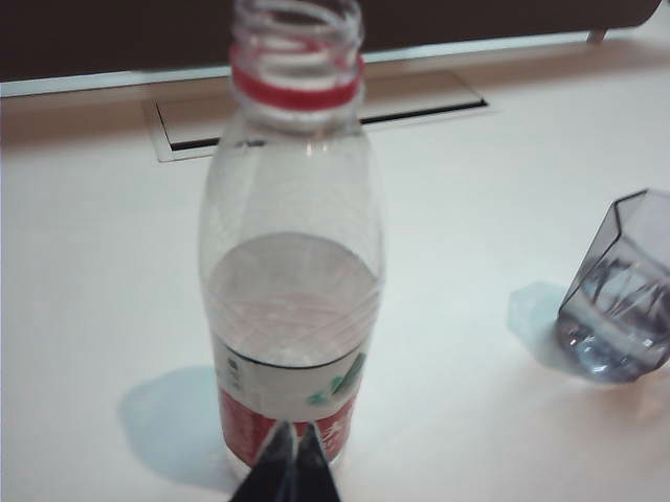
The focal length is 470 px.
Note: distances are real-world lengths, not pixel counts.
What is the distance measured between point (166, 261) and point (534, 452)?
0.274 meters

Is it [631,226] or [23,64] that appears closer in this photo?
[631,226]

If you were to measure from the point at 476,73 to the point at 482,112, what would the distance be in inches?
4.28

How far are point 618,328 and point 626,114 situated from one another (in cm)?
42.1

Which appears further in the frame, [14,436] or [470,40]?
[470,40]

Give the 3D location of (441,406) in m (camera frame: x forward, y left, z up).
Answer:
(0.290, -0.059, -0.094)

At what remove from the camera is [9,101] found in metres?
0.484

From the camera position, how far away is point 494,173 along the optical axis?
0.480 metres

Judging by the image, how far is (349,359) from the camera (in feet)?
0.535

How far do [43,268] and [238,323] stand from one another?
0.261 meters

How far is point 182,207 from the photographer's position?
39.5 cm

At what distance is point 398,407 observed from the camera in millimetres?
286

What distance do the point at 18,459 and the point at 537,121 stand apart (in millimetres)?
576

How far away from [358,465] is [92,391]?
15.7 cm

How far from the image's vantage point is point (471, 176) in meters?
0.473

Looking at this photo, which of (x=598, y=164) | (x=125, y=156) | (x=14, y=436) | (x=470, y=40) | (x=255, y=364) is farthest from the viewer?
(x=470, y=40)

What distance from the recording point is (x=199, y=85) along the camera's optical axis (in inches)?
21.55

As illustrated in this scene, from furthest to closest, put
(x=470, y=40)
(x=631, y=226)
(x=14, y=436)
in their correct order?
(x=470, y=40) > (x=631, y=226) > (x=14, y=436)

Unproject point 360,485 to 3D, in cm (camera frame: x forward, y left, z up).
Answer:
(25.2, -0.9, -12.3)

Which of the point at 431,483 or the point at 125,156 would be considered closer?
the point at 431,483

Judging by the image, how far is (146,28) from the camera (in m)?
0.482

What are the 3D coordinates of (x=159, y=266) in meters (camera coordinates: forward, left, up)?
(0.347, 0.134, -0.010)

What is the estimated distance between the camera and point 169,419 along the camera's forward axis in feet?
0.875
